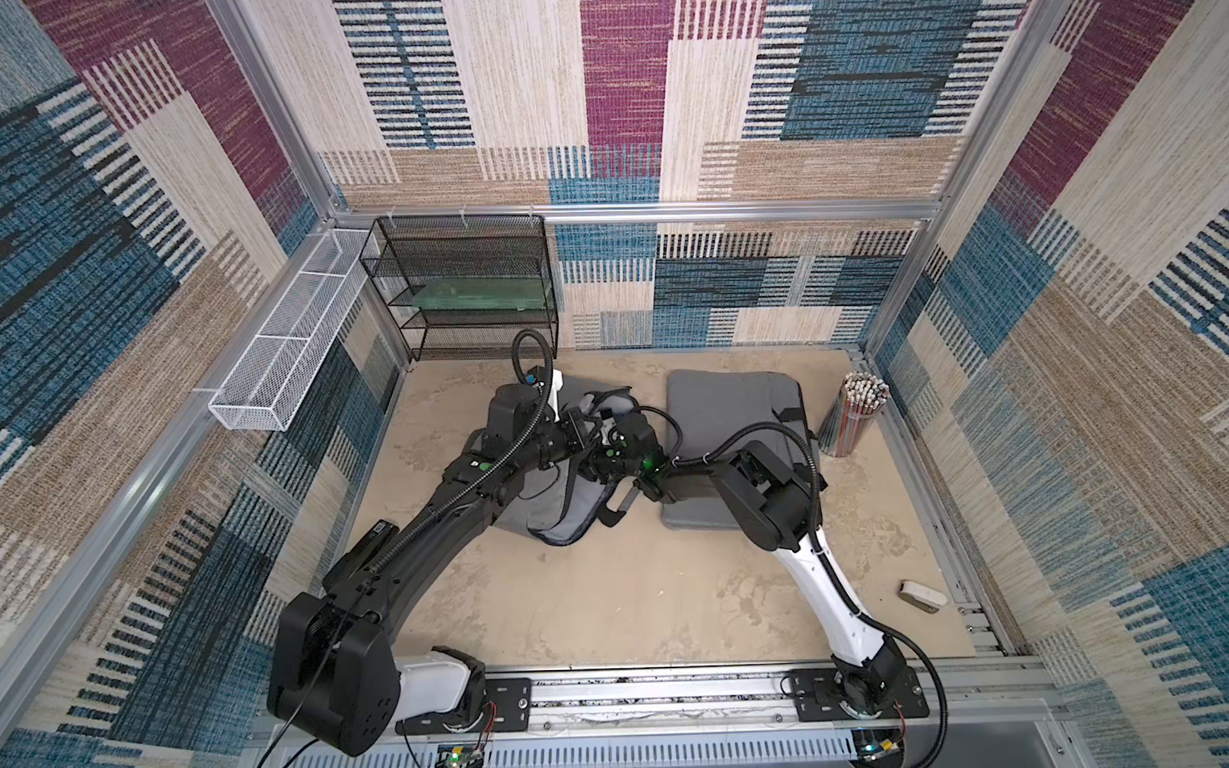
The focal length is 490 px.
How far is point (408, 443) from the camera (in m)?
1.07
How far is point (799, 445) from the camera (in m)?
0.60
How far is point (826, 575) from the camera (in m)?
0.64
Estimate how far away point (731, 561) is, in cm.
89.4
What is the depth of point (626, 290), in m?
1.14
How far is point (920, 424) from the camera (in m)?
1.09
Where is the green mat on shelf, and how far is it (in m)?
(436, 294), 1.004 m
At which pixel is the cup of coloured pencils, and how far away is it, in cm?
(862, 395), 89.9 cm
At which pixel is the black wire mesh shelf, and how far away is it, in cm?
(452, 282), 103.3 cm
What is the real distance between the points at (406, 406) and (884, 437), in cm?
108.8
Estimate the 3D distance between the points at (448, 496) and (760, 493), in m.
0.39
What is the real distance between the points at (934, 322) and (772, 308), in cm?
34.0
